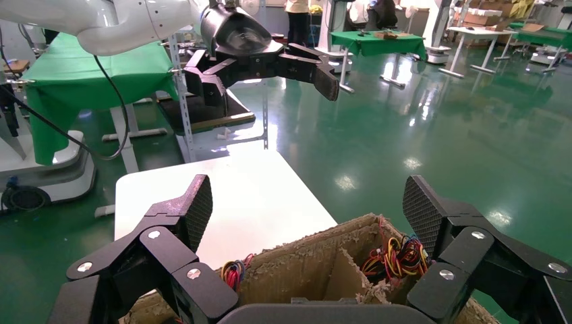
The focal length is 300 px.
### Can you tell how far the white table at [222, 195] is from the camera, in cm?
Roughly 92.5cm

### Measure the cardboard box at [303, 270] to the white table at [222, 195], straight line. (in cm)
Roughly 52.8cm

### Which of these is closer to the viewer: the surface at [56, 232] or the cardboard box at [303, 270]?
The cardboard box at [303, 270]

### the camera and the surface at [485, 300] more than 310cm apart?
No

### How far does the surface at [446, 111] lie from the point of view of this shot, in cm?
Roughly 343.2cm

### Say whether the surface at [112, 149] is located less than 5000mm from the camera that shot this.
Yes

